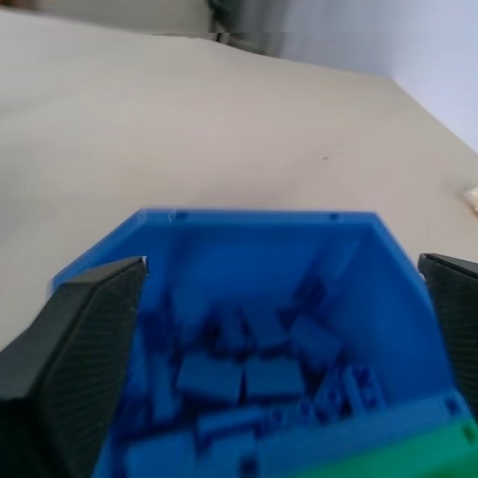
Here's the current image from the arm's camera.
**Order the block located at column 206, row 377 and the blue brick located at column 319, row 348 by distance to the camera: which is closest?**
It's the block.

